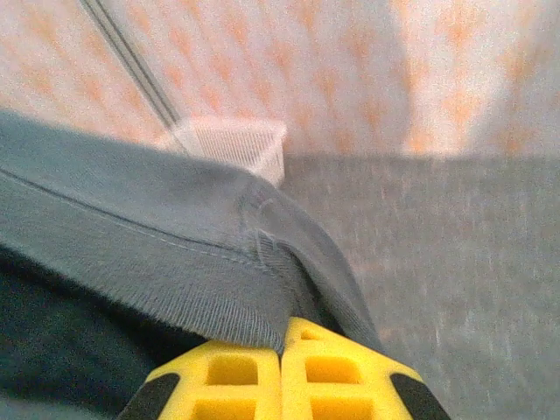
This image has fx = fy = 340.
Question: Which is farther out, the spot at 130,280 or the spot at 214,126?
A. the spot at 214,126 B. the spot at 130,280
Answer: A

